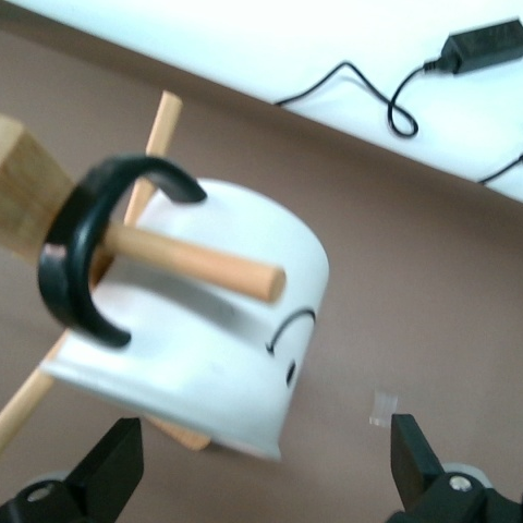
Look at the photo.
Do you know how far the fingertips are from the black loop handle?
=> Approx. 102 mm
